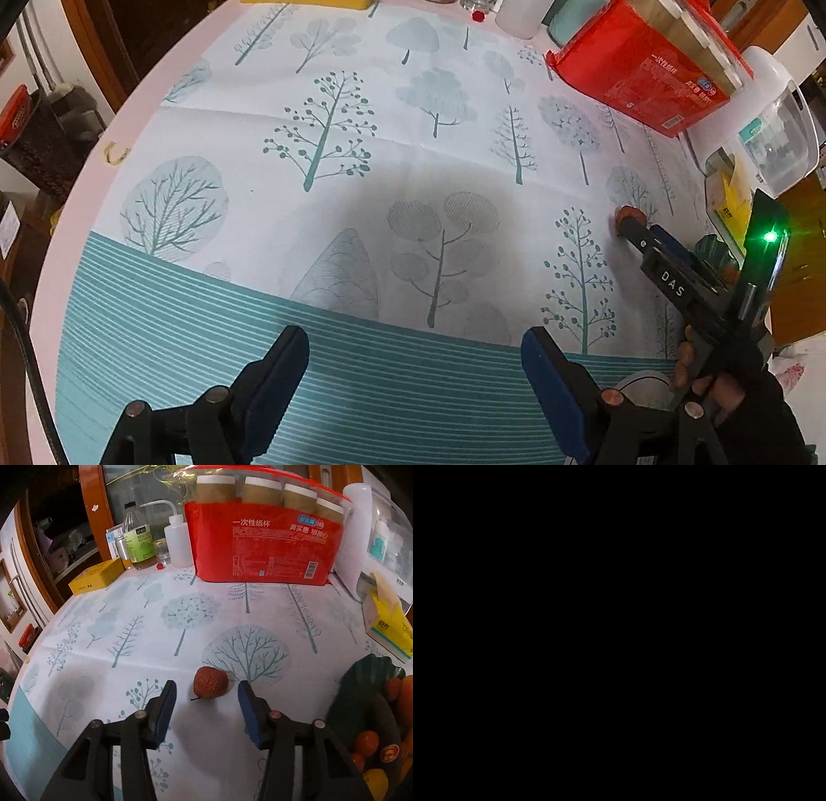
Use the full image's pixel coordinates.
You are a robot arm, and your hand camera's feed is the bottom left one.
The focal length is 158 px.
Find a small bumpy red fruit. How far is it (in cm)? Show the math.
Pixel: (211, 683)
Edge pixels: (193, 680), (228, 686)
Size in the image = √((228 − 193)² + (686 − 680)²) = 36 px
True size ≈ 3.1 cm
Distance from the camera = focal length × true size / size in the image = 158 × 3.1 / 36 = 13.6 cm
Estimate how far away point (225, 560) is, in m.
0.231
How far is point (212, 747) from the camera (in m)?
0.113
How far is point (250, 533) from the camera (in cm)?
18.5
